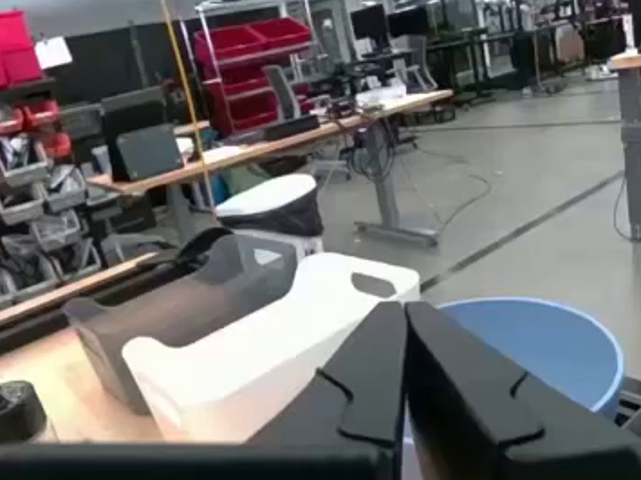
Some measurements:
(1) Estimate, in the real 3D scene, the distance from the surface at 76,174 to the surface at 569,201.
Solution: Close to 261 cm.
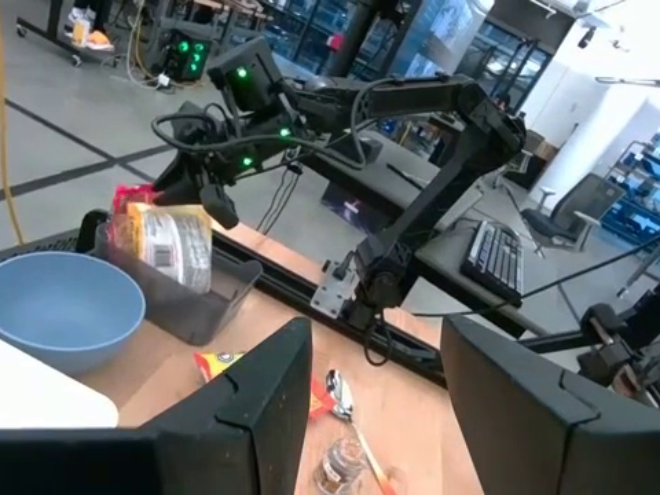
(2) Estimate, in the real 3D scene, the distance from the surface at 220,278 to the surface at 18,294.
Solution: Close to 26 cm.
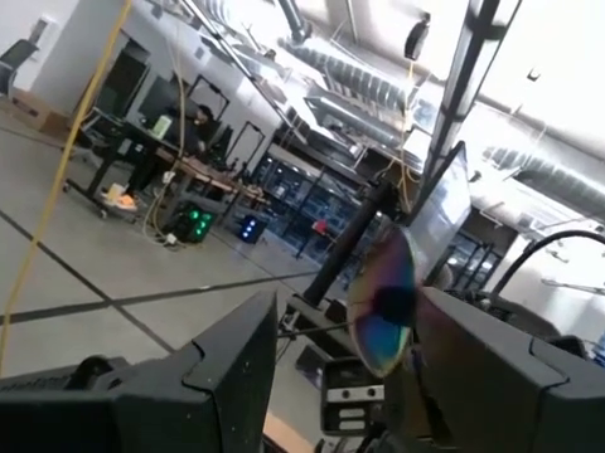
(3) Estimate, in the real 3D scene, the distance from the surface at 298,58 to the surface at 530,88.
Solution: Close to 232 cm.
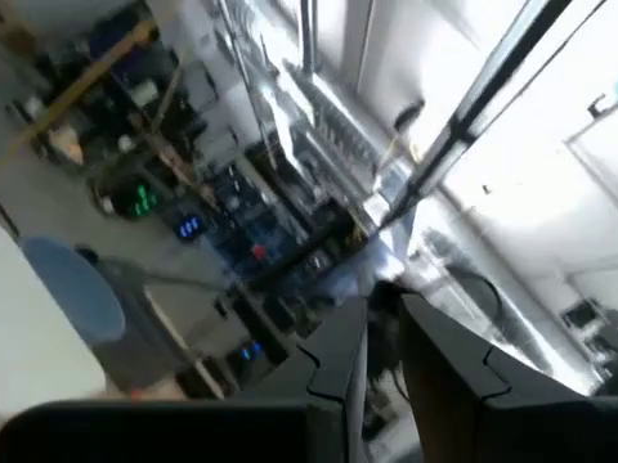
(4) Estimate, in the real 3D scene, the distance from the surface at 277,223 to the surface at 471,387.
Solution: Close to 531 cm.
